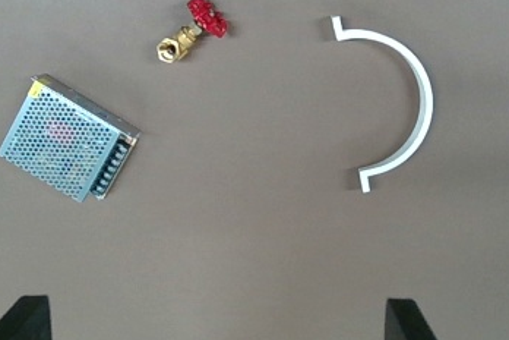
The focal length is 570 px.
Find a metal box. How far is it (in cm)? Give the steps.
Location: (65, 138)
Edges: (19, 112), (119, 171)
Apparent span = sqrt((119 - 19)^2 + (171 - 112)^2) = 116 px
Physical span: about 12.7 cm
Depth = focal length * physical span / apparent span = 570 * 12.7 / 116 = 62.4 cm
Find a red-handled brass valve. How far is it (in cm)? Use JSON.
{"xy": [208, 19], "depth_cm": 58.7}
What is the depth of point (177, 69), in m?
0.643
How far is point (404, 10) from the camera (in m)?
0.619
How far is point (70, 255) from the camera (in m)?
0.694
